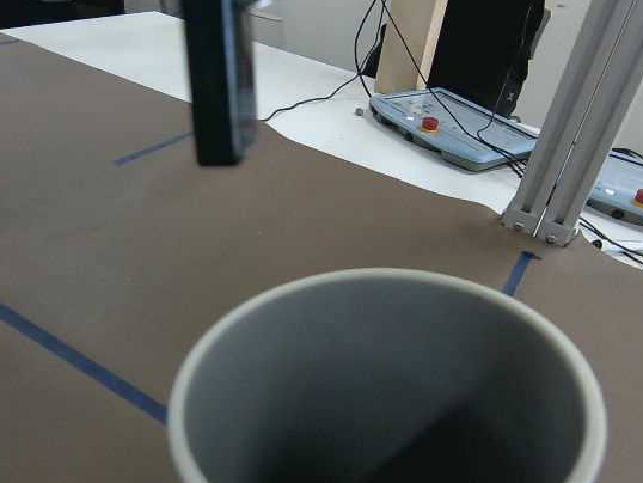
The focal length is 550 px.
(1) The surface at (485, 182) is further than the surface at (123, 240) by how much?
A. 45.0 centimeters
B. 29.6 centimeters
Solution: A. 45.0 centimeters
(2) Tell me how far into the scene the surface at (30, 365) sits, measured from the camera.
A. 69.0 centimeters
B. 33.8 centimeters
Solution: B. 33.8 centimeters
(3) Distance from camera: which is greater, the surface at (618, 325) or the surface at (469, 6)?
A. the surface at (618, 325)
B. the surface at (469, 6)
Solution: B. the surface at (469, 6)
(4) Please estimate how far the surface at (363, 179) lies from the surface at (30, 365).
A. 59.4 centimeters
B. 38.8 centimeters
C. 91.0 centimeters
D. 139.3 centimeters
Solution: B. 38.8 centimeters
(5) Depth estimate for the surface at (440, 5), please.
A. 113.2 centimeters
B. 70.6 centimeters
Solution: A. 113.2 centimeters
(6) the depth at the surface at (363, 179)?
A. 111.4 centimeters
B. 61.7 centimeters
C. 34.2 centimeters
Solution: B. 61.7 centimeters
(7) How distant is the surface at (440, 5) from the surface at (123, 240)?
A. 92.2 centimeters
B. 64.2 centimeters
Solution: A. 92.2 centimeters
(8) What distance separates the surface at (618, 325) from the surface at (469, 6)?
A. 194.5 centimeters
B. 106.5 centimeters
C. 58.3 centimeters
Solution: B. 106.5 centimeters
